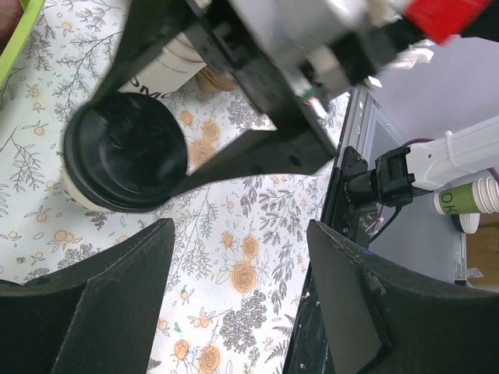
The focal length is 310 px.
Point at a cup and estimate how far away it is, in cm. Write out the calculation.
Position in the image: (477, 196)
Opposite edges: (465, 184), (467, 213)
Size in the image = √((467 − 465)² + (213 − 184)²) = 29 px
True size ≈ 7.4 cm
Distance = focal length × true size ÷ size in the image = 310 × 7.4 ÷ 29 = 79.1 cm
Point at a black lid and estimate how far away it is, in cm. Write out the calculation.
Position in the image: (125, 148)
Opposite edges: (63, 152), (186, 152)
Size in the image = 186 − 63 = 123 px
True size ≈ 8.3 cm
Distance = focal length × true size ÷ size in the image = 310 × 8.3 ÷ 123 = 20.9 cm
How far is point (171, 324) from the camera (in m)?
0.338
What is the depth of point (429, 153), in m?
0.441
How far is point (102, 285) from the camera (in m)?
0.076
